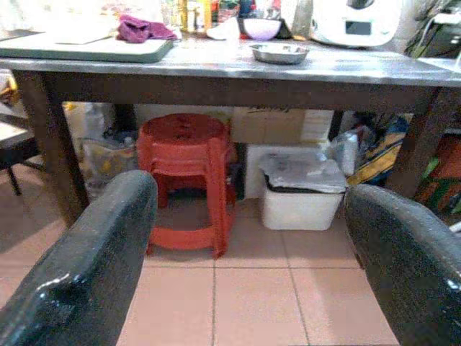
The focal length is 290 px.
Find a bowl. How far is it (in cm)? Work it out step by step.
Pixel: (260, 29)
Endpoints: (244, 28), (278, 30)
Size in pixels = sqrt((278 - 244)**2 + (30 - 28)**2) = 34 px
Real size ~ 12.3 cm
Distance from the camera = focal length * real size / size in pixels = 290 * 12.3 / 34 = 104.9 cm
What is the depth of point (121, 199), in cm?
7.7
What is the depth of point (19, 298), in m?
0.053
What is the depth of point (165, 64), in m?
0.657
